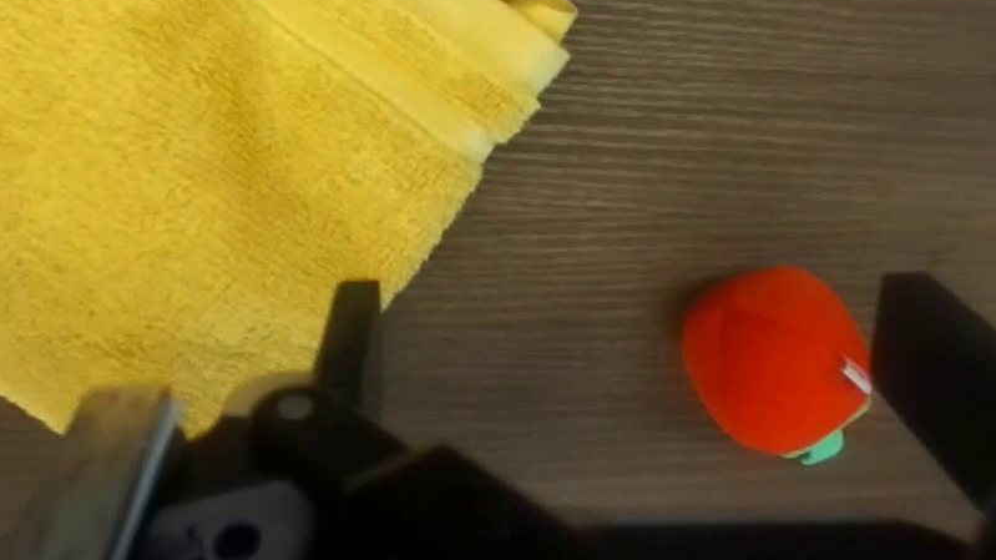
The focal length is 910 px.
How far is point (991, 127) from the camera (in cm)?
29.0
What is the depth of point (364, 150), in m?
0.259
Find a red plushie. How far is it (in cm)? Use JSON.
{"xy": [773, 343], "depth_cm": 26.1}
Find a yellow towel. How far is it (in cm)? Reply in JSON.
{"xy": [142, 94], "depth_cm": 25.0}
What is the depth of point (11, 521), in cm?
29.1
